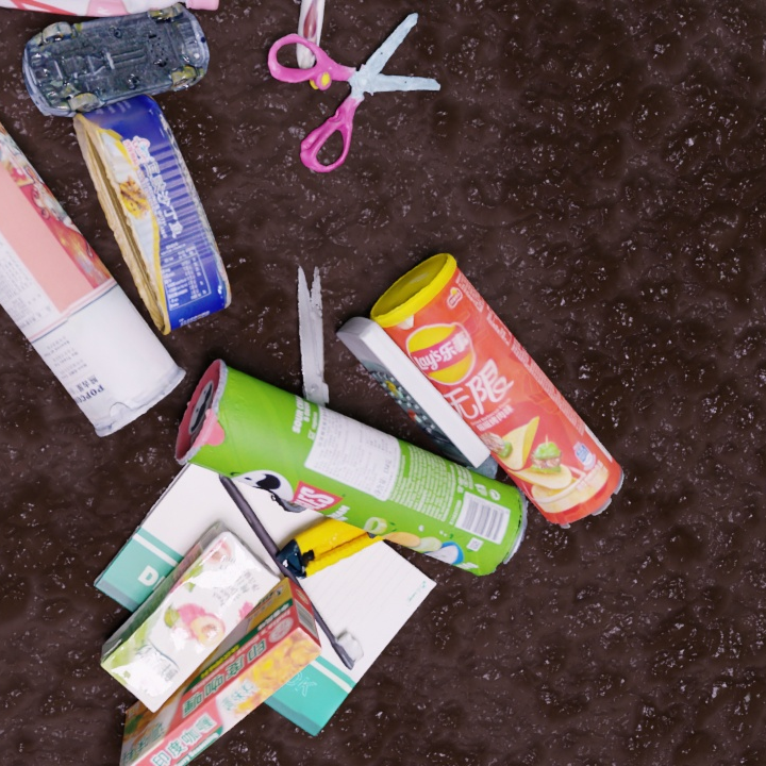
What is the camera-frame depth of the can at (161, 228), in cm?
62.9
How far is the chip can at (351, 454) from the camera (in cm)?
65.7
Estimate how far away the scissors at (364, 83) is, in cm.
68.2
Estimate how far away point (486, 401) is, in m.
0.67
